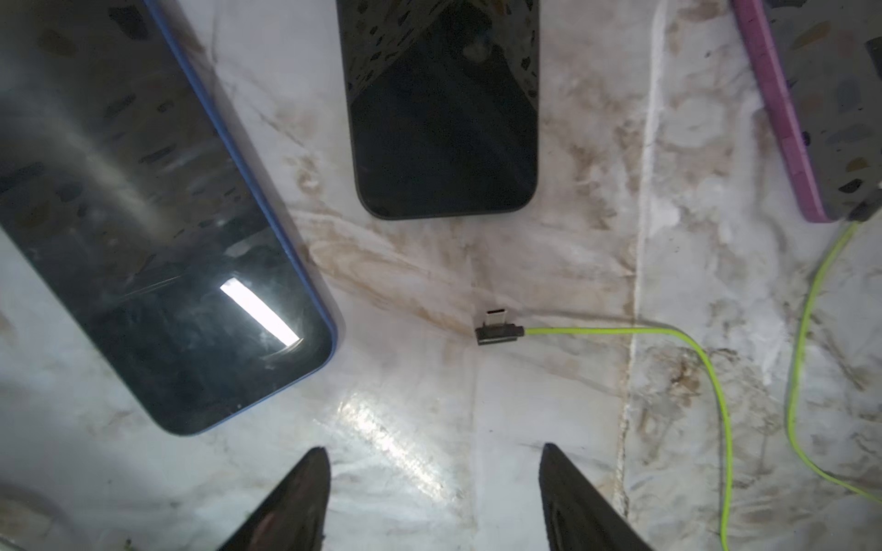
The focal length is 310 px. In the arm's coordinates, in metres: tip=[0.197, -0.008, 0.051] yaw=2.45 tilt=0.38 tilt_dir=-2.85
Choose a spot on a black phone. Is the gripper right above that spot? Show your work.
Black phone: at (439, 60)
Where the gripper would land: (415, 395)
Offset right in the image ~ 0.009 m
Offset up in the image ~ 0.122 m
Image right, in the arm's axes = (cos(yaw), sin(yaw)) = (cos(2.45), sin(2.45)) = (-0.770, 0.638)
Image up, in the arm's axes = (-sin(yaw), cos(yaw)) = (-0.638, -0.770)
Move = offset right * image right + offset up * image up = 0.009 * (-0.770, 0.638) + 0.122 * (-0.638, -0.770) = (-0.085, -0.088) m
Goal = tip + move = (0.197, -0.008) + (-0.085, -0.088) = (0.112, -0.096) m
Length of the move = sqrt((-0.085)**2 + (-0.088)**2) = 0.122 m
Lined up (within 0.02 m)? 0.122 >= 0.02, so no
